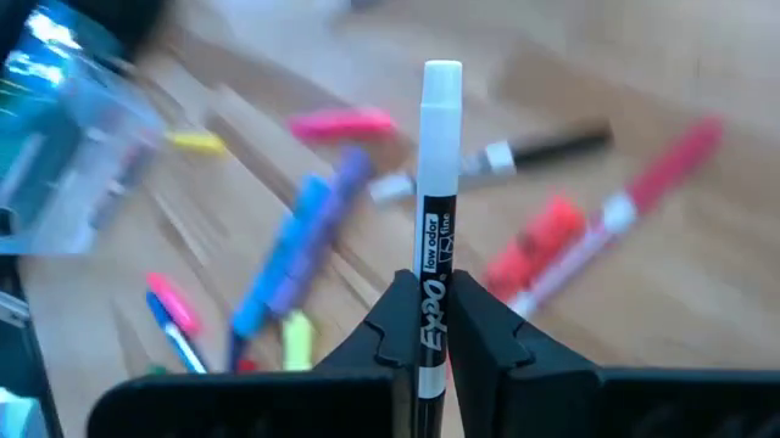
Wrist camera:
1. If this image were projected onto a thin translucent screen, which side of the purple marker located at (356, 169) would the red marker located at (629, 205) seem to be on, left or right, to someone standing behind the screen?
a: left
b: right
a
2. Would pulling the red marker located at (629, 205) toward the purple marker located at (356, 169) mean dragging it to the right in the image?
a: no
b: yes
a
